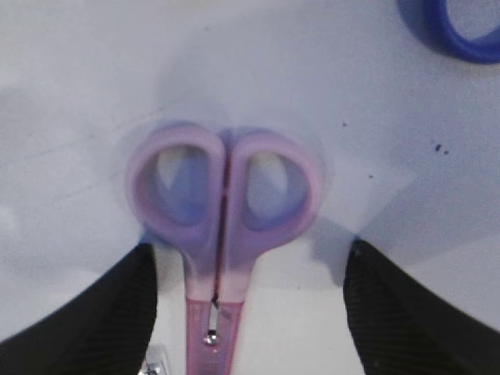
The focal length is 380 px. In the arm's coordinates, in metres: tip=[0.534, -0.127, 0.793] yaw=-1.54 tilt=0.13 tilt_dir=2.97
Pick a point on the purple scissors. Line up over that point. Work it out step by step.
Purple scissors: pixel (219, 246)
Spot straight below the gripper: (247, 253)
Offset right in the image ≈ -0.009 m
Offset up in the image ≈ 0.008 m
Image right, in the arm's axes = (cos(yaw), sin(yaw)) = (cos(-1.54), sin(-1.54)) = (0.031, -1.000)
Image up, in the arm's axes = (-sin(yaw), cos(yaw)) = (1.000, 0.031)
Move = offset right × image right + offset up × image up = -0.009 × (0.031, -1.000) + 0.008 × (1.000, 0.031) = (0.008, 0.009) m
Target = tip + move = (0.534, -0.127) + (0.008, 0.009) = (0.542, -0.118) m
Length of the move = √(0.008² + 0.009²) = 0.012 m
Lined up before the move (within 0.02 m)? 0.012 < 0.02, so yes
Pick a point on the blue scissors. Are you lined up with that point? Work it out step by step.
Blue scissors: pixel (474, 51)
Spot straight below the gripper: (247, 253)
Offset right in the image ≈ 0.052 m
Offset up in the image ≈ 0.062 m
Image right, in the arm's axes = (cos(yaw), sin(yaw)) = (cos(-1.54), sin(-1.54)) = (0.031, -1.000)
Image up, in the arm's axes = (-sin(yaw), cos(yaw)) = (1.000, 0.031)
Move = offset right × image right + offset up × image up = 0.052 × (0.031, -1.000) + 0.062 × (1.000, 0.031) = (0.064, -0.050) m
Target = tip + move = (0.534, -0.127) + (0.064, -0.050) = (0.598, -0.177) m
Length of the move = √(0.064² + (-0.050)²) = 0.081 m
Lined up (within 0.02 m)? 0.081 ≥ 0.02, so no
